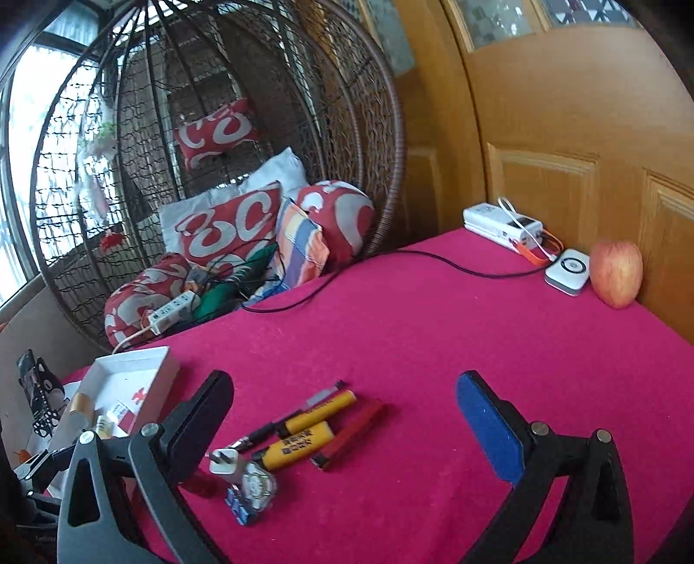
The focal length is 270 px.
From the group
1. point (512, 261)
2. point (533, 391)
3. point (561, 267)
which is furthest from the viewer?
point (512, 261)

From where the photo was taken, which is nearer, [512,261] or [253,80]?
[512,261]

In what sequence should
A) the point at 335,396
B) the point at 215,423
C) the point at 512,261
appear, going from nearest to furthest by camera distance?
the point at 215,423, the point at 335,396, the point at 512,261

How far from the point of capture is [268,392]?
27.7 centimetres

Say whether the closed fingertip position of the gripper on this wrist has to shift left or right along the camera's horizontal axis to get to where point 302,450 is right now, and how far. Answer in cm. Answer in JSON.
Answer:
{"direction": "left", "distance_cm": 3.6}

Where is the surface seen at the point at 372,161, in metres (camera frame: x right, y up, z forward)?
(0.067, 0.308, 0.571)

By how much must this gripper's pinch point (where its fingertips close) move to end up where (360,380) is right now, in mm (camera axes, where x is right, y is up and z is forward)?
(16, -52, 131)

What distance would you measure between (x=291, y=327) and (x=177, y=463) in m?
0.310

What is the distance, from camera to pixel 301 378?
0.284m

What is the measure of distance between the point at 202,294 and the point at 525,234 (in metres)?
0.698

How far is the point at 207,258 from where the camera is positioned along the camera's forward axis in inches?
29.30

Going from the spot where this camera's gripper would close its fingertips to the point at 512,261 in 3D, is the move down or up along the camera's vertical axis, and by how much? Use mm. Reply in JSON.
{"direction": "up", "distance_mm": 85}

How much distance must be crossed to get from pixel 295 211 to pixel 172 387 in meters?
0.432

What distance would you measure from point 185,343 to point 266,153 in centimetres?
76.8

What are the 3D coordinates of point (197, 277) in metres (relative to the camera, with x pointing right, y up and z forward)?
(-0.419, 0.046, 0.683)

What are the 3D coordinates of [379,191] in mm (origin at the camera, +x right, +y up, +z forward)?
(75, 213, 531)

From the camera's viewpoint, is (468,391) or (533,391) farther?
(533,391)

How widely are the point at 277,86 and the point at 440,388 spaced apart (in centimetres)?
99.7

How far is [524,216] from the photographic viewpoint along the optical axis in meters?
0.368

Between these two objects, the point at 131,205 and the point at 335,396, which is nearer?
the point at 335,396

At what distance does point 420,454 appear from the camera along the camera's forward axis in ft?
0.584

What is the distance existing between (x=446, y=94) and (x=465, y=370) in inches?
19.52

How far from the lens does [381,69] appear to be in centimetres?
38.0

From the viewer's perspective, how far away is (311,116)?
72.0 cm

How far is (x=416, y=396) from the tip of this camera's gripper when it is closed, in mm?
131

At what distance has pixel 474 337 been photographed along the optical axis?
0.261 m

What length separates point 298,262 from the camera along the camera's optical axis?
0.479 meters
